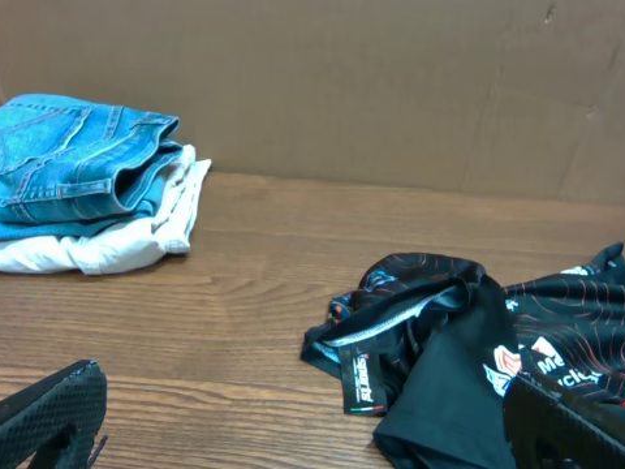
Suppose the image is mirrored so that its left and right trade places. Is the cloth at x=129, y=246 then on the right or left side?

Right.

To slide the fabric at x=595, y=326 toward the centre of the photo, which side of it should you push on, left or right?

Right.

If the robot turns its camera a little to the right, does the fabric at x=595, y=326 move toward the middle of the view?

Yes.

